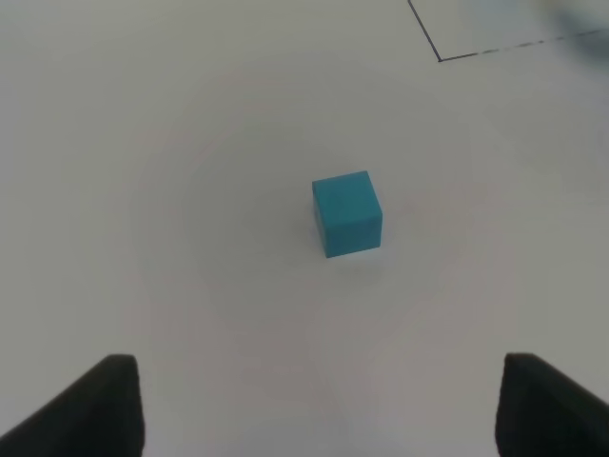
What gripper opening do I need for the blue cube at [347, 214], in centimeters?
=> approx. 4.3cm
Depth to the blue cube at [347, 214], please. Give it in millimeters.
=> approx. 383mm
